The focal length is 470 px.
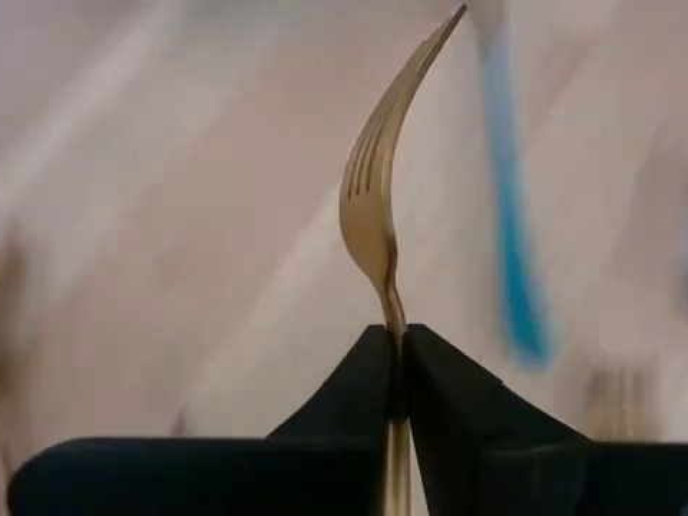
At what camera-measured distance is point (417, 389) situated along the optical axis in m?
0.085

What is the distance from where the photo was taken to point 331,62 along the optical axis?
0.573ft

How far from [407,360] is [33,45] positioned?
0.177m

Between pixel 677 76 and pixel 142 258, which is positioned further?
pixel 677 76

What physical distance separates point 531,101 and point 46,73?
0.588ft

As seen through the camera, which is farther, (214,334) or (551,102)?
(551,102)

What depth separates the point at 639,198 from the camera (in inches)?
6.79

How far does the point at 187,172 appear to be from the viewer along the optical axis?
0.165 meters

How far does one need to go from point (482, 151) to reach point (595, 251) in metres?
0.055

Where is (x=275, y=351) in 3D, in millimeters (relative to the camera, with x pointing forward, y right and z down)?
(157, -23, 32)

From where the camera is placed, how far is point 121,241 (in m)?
0.160

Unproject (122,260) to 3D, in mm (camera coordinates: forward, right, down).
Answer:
(159, -75, 1)

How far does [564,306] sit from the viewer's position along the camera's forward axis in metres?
0.164

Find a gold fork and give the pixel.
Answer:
[383, 187]

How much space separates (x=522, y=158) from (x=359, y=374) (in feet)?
0.421

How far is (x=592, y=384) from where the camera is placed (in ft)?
0.525

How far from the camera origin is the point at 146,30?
0.567 ft
